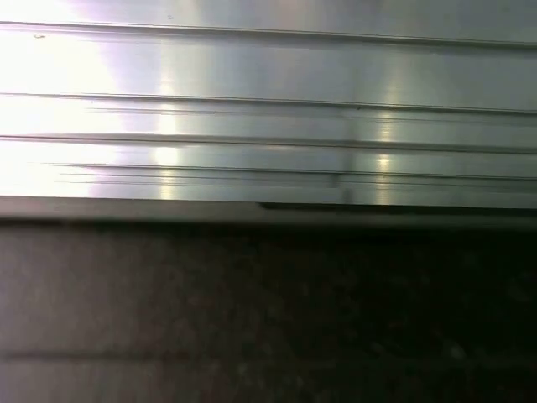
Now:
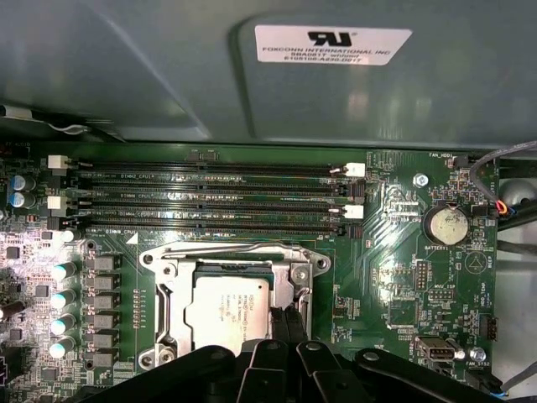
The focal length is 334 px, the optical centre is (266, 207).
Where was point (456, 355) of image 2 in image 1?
out of view
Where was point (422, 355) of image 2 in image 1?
out of view
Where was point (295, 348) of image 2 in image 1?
out of view
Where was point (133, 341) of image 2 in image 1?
out of view
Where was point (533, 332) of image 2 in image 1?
out of view
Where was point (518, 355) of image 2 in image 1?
out of view
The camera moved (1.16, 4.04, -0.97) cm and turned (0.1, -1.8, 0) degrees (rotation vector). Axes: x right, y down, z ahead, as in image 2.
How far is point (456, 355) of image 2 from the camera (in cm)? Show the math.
Match in image 1: out of view, so can't triangulate
Depth by eye ≈ 16.8 cm
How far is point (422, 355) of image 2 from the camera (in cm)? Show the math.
Match in image 1: out of view, so can't triangulate
Depth by eye ≈ 18.1 cm
